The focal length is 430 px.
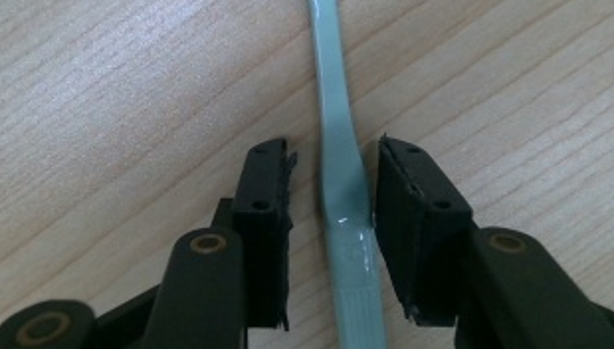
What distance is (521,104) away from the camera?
4.29 inches

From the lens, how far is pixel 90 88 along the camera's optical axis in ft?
0.33

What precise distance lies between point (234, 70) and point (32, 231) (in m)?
0.07

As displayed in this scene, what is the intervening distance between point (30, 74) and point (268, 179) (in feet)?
0.22

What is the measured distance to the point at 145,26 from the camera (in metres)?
0.10

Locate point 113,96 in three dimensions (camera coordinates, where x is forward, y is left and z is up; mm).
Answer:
(100, 46, 19)

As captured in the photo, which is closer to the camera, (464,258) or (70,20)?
(464,258)

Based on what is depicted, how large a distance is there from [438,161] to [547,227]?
37 millimetres

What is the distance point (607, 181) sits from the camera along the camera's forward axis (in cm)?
11.7

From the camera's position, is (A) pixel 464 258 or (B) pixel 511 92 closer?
(A) pixel 464 258

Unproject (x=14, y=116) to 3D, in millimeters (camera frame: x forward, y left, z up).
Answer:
(100, 71, 14)

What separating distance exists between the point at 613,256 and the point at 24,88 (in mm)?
161

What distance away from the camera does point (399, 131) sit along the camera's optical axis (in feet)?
0.36

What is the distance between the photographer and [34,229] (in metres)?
0.11

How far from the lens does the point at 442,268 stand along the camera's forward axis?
75 millimetres

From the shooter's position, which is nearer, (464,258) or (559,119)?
(464,258)

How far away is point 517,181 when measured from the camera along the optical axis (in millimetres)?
115

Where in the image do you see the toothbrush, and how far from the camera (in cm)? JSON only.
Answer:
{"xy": [331, 82], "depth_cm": 10.1}
